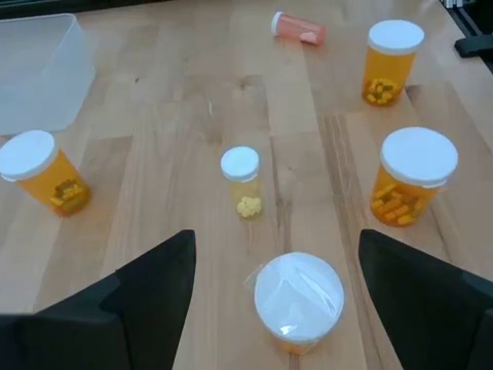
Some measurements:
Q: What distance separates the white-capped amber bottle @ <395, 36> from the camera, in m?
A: 0.282 m.
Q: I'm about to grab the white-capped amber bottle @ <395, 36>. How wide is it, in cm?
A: 4.2 cm.
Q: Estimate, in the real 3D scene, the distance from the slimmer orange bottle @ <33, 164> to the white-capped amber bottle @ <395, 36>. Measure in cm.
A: 30.7 cm.
